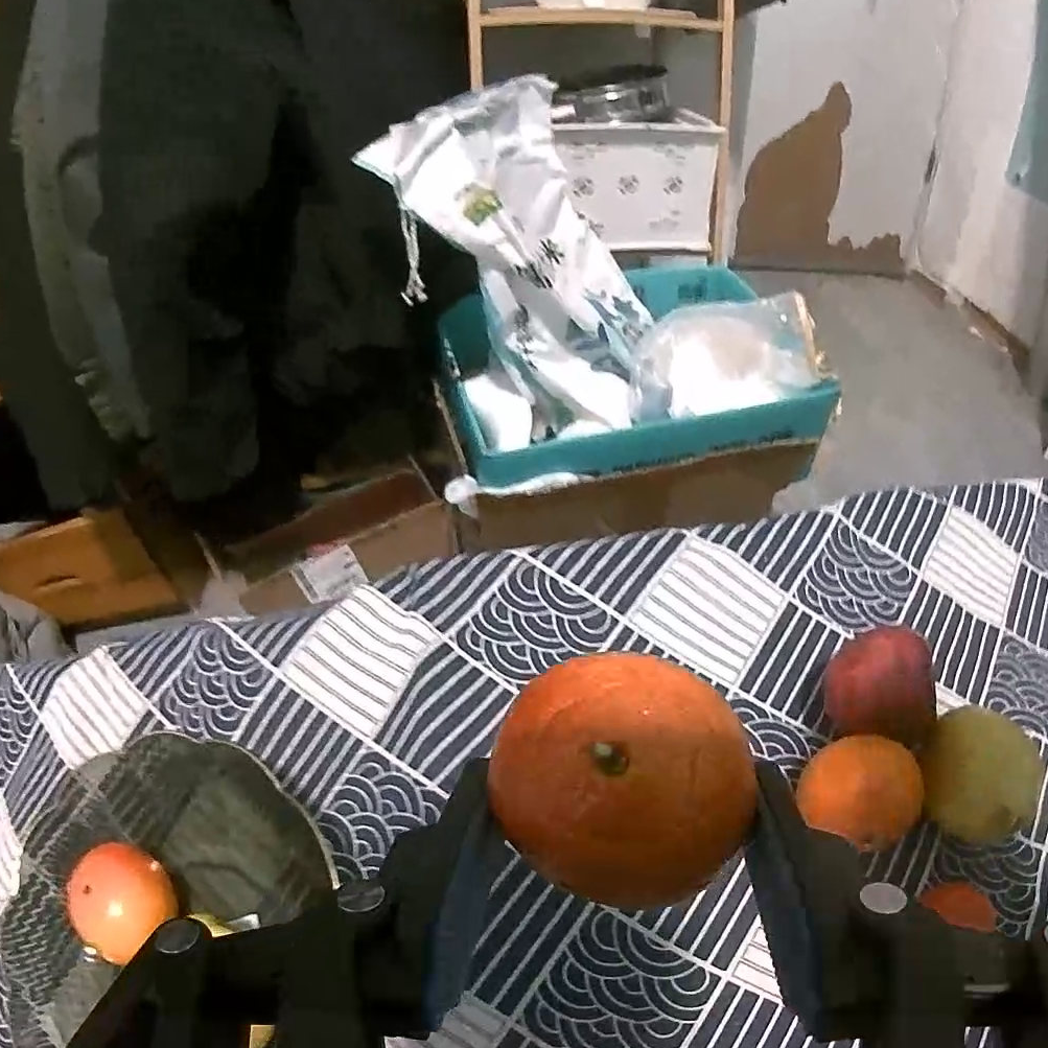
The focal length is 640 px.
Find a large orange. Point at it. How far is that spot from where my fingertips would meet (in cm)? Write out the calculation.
Where the fingertips would meet: at (616, 775), depth ≈ 13.1 cm
Large orange: at (623, 777), depth ≈ 9.0 cm
Ahead = object depth − fingertip depth = 9.0 − 13.1 = -4.1 cm
Right of the fingertips ≈ 0.1 cm
Down from the fingertips ≈ -1.0 cm
Distance = √(ahead² + right² + down²) = √((-4.1)² + 0.1² + (-1.0)²) = 4.2 cm
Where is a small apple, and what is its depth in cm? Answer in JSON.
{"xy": [879, 683], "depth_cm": 30.2}
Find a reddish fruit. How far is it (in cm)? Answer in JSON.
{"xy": [121, 898], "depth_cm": 22.2}
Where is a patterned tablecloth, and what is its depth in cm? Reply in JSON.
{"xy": [581, 1033], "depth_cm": 23.7}
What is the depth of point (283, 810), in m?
0.269
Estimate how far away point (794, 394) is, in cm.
57.0
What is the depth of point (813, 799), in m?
0.287
